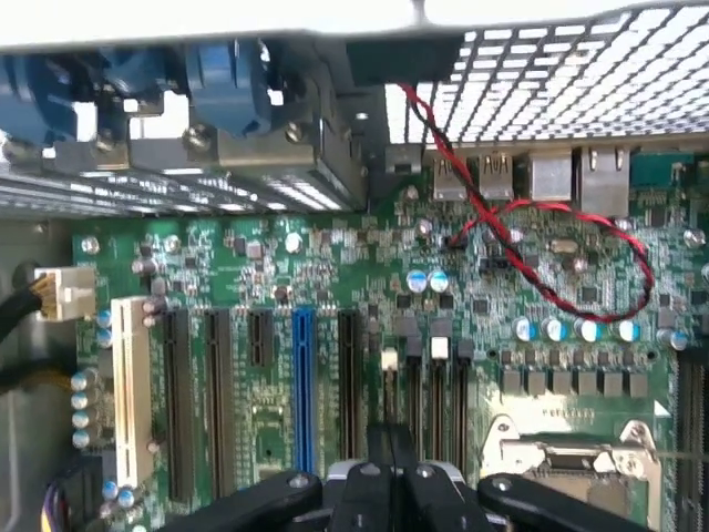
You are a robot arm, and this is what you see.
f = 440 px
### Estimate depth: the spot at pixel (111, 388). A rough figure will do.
About 8 inches from the camera.

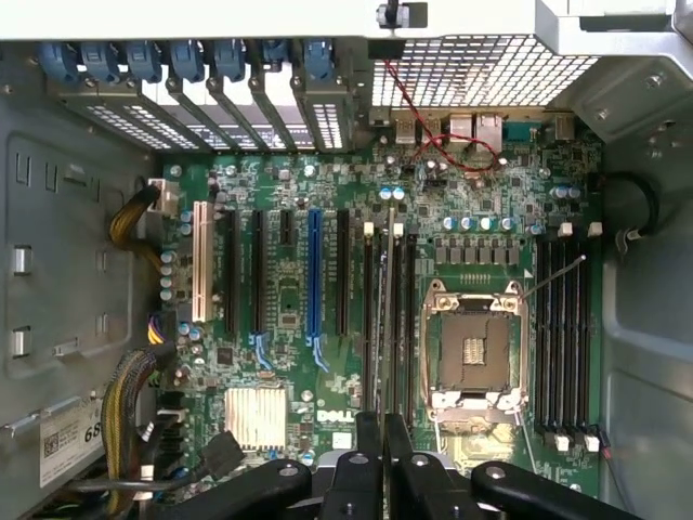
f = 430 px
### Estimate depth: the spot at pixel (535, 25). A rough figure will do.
About 6 inches from the camera.

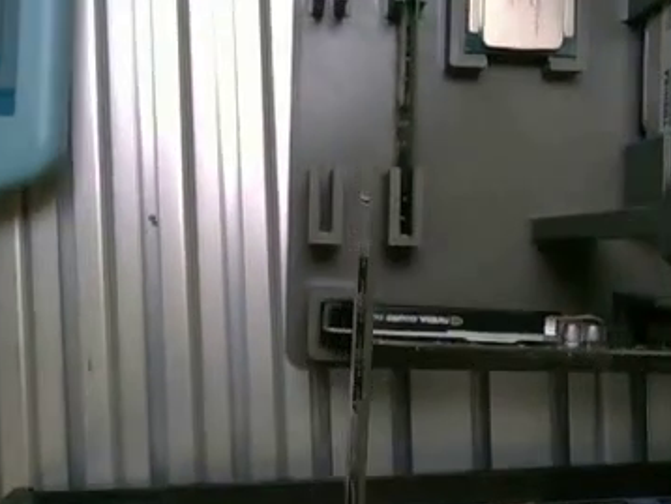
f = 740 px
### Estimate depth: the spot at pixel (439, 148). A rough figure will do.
About 14 inches from the camera.

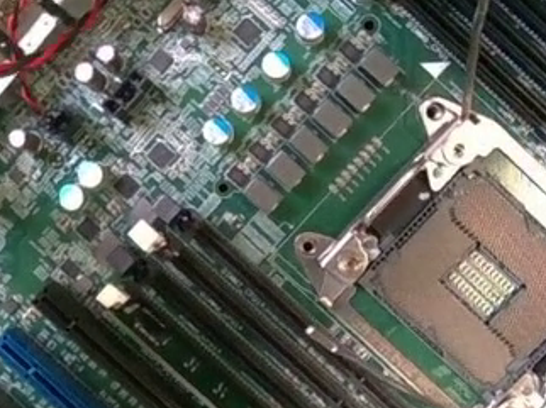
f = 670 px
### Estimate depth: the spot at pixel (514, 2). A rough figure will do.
About 8 inches from the camera.

